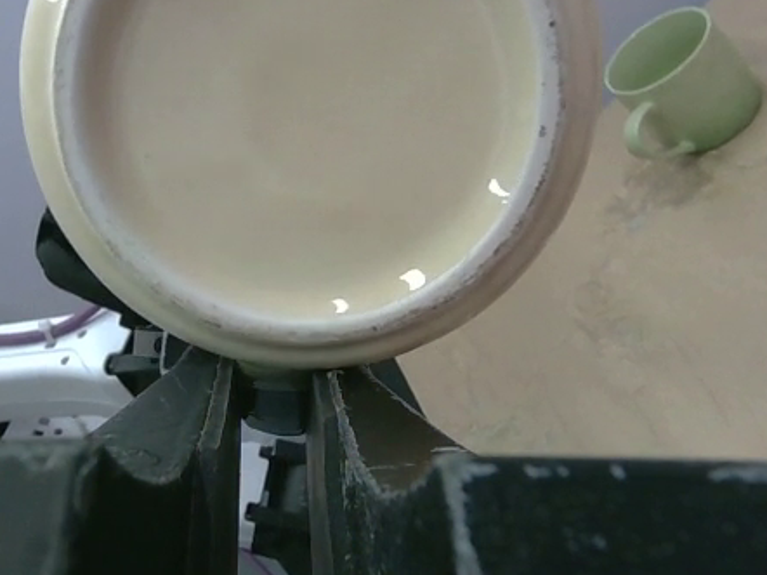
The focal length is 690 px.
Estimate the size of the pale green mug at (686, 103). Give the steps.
Actual span ≈ 11.6 cm
Endpoints: (642, 29), (712, 146)
Span in pixels = √((712 - 642)² + (146 - 29)²) = 136 px
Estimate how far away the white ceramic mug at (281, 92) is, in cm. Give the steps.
Actual span ≈ 7.9 cm
Endpoints: (23, 92), (599, 92)
Span in pixels = 599 - 23 = 576 px
Distance from the camera = focal length · actual span / span in pixels = 690 · 7.9 / 576 = 9.5 cm
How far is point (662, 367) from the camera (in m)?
0.479
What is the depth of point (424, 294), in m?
0.095
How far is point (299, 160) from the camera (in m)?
0.097
